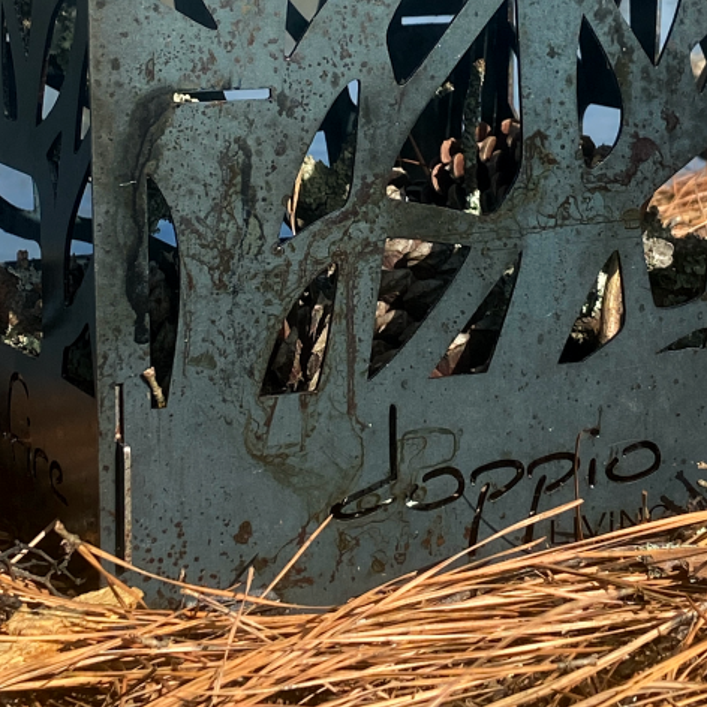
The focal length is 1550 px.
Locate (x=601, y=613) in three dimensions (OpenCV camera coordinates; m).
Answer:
(0.28, 0.29, 1.76)

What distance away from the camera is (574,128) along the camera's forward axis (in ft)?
6.31

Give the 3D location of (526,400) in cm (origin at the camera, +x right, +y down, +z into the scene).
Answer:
(22, 6, 198)

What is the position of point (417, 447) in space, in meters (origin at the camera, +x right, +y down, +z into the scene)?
(0.08, 0.11, 1.95)

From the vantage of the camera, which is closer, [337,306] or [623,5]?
[337,306]

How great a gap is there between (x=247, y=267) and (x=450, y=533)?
447 mm

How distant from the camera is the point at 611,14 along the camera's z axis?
1.90 m

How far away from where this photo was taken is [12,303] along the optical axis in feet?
6.85

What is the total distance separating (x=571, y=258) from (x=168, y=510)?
1.92ft

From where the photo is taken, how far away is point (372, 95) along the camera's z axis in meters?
1.82

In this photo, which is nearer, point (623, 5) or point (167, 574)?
point (167, 574)

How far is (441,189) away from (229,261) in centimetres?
79

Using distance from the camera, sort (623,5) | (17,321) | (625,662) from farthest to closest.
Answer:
(623,5) > (17,321) > (625,662)

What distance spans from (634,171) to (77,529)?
0.83 m

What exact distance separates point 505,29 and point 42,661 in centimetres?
146

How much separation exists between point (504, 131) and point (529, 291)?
2.20 ft

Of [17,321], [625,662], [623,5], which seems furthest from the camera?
[623,5]

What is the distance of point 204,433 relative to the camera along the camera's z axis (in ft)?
6.09

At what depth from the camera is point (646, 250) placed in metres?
2.32

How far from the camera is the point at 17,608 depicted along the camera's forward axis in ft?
5.94

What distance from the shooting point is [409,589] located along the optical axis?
1.85 metres

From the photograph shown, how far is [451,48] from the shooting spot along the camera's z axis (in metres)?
1.84

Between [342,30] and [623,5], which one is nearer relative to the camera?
[342,30]
